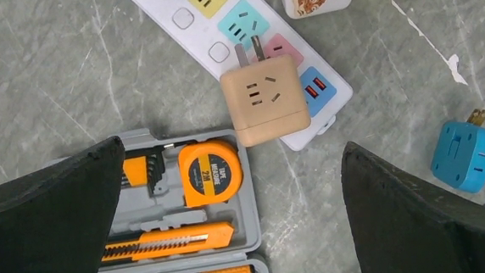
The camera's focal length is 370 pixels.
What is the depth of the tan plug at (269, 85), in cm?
26.8
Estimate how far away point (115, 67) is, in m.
0.369
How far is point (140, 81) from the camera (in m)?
0.369
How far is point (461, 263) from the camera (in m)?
0.066
